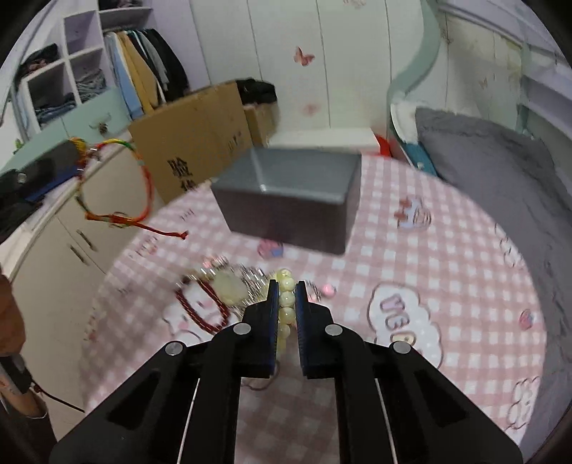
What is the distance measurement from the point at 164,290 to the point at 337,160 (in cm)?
23.5

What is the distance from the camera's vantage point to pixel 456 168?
62.2 cm

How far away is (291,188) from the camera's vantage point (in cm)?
18.7

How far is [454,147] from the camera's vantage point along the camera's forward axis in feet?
2.308

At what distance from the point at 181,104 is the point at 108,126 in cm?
46.5

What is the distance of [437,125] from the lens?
81.2 cm

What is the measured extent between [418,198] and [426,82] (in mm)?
1273

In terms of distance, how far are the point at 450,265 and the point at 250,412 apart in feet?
0.730

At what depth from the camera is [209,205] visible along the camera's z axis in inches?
12.34

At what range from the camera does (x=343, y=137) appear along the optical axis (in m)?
1.157

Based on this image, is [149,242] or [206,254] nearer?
[206,254]

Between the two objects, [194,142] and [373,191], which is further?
[194,142]

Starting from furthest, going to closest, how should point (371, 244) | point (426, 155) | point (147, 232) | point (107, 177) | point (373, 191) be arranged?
1. point (426, 155)
2. point (107, 177)
3. point (147, 232)
4. point (373, 191)
5. point (371, 244)

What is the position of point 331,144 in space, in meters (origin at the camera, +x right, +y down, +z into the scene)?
(0.249, -0.470, 1.102)

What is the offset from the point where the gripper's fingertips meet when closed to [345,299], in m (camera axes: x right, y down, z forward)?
(0.051, 0.021, 0.049)

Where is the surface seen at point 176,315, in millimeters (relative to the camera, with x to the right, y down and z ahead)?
(-108, 83, 190)

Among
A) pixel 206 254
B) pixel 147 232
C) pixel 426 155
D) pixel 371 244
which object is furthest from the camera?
pixel 426 155

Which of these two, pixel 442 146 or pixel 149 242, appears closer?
pixel 149 242

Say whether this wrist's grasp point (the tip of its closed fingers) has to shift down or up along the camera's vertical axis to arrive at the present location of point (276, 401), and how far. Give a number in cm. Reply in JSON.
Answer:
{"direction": "down", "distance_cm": 8.6}

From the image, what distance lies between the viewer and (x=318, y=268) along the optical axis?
20.6cm

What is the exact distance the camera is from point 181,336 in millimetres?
173

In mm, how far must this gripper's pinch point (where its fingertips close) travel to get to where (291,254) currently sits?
96

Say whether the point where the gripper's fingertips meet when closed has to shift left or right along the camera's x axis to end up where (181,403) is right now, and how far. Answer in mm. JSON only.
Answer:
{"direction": "left", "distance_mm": 33}

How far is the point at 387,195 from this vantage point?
0.867 feet

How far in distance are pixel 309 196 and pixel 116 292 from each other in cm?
26.8

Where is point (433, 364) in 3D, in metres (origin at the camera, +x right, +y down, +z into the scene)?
(0.115, 0.102, 0.118)

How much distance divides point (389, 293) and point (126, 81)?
4.185 ft
